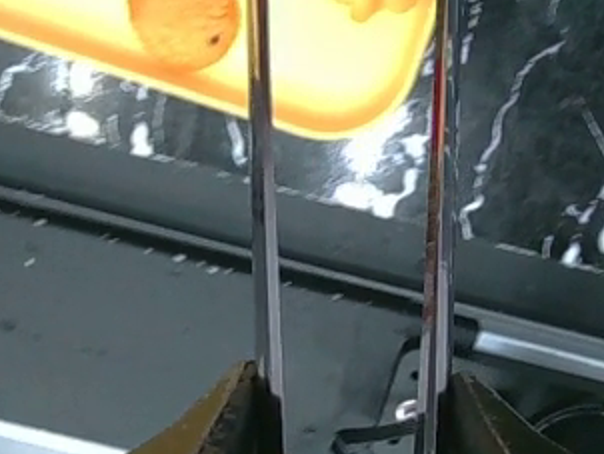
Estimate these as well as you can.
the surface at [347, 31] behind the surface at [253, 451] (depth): 6.9 inches.
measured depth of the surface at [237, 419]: 4.5 inches.
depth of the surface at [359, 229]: 14.0 inches.
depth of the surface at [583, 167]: 12.4 inches.
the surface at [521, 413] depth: 13.9 inches.
